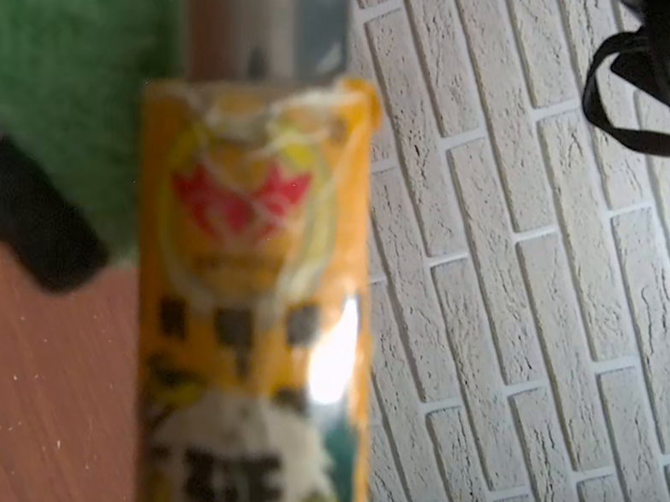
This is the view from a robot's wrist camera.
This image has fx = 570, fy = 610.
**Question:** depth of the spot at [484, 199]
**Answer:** 0.617 metres

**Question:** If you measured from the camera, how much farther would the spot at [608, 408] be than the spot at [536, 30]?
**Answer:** 0.108 metres

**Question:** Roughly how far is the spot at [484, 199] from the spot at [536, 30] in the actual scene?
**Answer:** 0.163 metres

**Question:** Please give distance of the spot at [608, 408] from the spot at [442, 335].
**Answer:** 0.182 metres

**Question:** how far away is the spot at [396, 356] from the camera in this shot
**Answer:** 0.666 metres

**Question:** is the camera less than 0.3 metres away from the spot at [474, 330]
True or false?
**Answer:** false

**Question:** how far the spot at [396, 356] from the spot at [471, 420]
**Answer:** 0.104 metres

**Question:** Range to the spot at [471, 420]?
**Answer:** 0.686 metres

